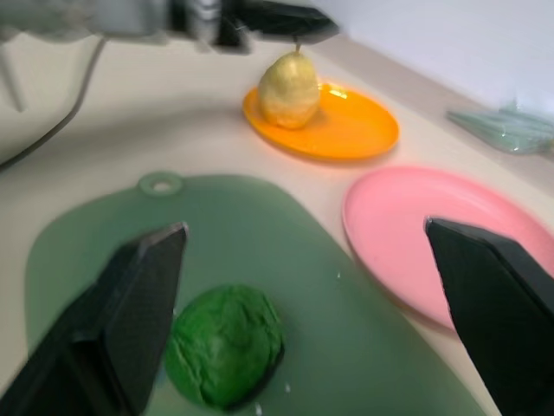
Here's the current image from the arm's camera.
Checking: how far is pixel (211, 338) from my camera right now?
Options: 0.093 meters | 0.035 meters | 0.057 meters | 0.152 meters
0.152 meters
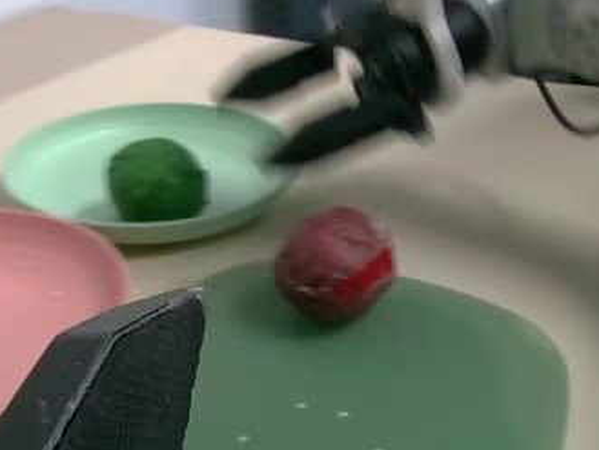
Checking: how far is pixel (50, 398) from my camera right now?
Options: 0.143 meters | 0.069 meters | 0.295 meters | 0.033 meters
0.069 meters
